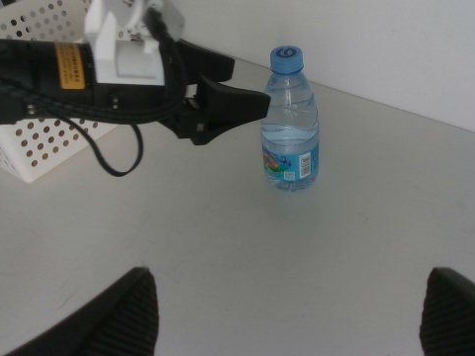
As far as I can tell, the blue screw cap @ (287, 61) is 42cm from the camera.
